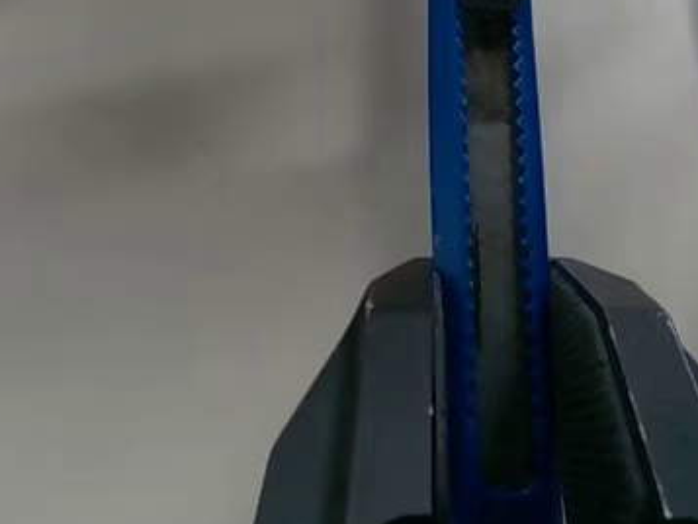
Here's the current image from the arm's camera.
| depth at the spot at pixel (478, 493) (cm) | 8.5 |
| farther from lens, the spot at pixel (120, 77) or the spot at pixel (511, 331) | spot at pixel (120, 77) |
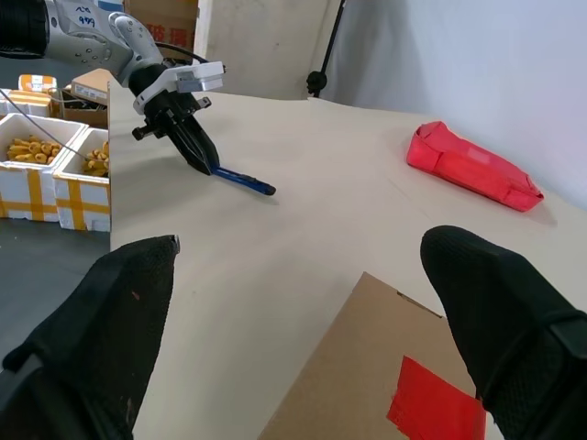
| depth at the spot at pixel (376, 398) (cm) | 18.4 |
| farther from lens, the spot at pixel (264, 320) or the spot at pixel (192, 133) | spot at pixel (192, 133) |
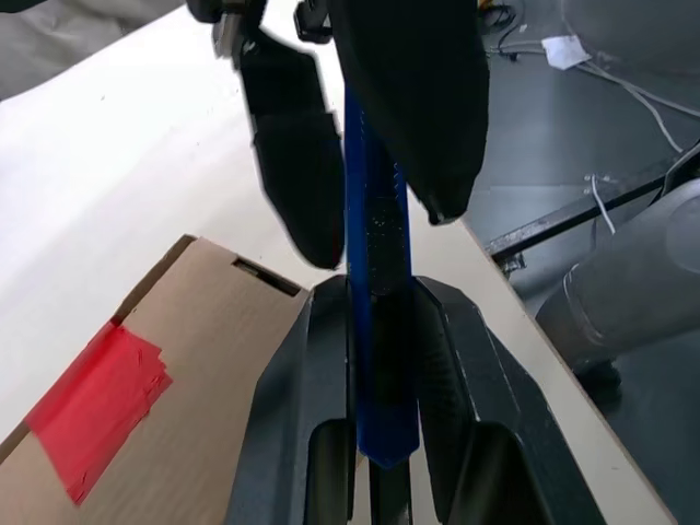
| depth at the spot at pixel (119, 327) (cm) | 17.0 |
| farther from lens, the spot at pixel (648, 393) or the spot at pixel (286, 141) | spot at pixel (648, 393) |
